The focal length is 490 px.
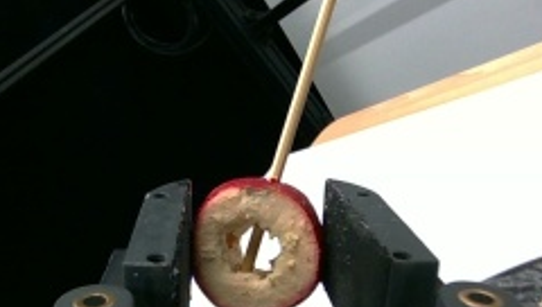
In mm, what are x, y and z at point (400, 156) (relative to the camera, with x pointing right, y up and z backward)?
(103, -4, -410)

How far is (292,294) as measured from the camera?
3.35 inches

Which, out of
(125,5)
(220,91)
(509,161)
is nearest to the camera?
(509,161)

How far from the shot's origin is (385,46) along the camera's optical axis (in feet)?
5.598

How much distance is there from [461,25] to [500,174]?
136.8 cm

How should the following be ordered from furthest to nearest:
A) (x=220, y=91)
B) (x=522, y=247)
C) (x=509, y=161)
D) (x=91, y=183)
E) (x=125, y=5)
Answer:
(x=220, y=91) > (x=125, y=5) > (x=91, y=183) > (x=509, y=161) > (x=522, y=247)

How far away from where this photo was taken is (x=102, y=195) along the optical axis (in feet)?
4.281

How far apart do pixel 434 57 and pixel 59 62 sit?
1138mm

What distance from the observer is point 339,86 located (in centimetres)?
188.9

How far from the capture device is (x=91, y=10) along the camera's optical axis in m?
1.362

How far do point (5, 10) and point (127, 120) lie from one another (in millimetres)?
421

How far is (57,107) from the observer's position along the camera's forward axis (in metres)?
1.267

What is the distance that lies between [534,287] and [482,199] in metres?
0.106

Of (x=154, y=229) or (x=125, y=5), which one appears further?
(x=125, y=5)

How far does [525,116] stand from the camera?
0.343 metres

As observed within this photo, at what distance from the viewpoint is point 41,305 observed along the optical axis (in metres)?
1.149

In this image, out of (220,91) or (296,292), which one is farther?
(220,91)

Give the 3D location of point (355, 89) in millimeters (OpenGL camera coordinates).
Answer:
(302, 231, -1855)

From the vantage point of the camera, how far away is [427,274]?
72 mm

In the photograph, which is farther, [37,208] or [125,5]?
[125,5]

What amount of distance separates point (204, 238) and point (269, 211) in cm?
1.3

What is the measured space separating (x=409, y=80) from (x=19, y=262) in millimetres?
1335

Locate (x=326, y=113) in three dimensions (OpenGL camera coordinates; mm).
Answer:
(182, 131, -1708)
